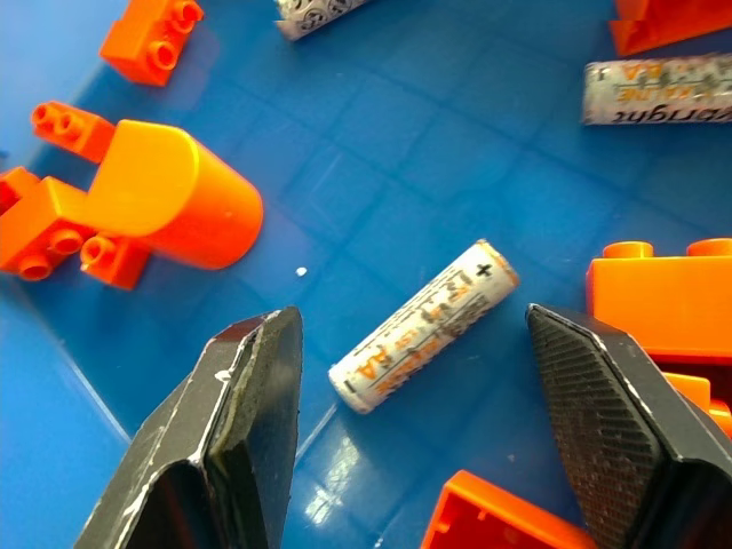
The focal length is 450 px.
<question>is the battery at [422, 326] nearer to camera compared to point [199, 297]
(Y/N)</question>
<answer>Y</answer>
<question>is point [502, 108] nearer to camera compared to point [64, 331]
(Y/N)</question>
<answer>Y</answer>
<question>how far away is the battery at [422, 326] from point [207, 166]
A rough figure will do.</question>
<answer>0.07 meters</answer>
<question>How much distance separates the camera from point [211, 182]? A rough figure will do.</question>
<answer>0.11 meters</answer>
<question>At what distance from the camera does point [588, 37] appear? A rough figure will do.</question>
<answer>0.11 meters</answer>
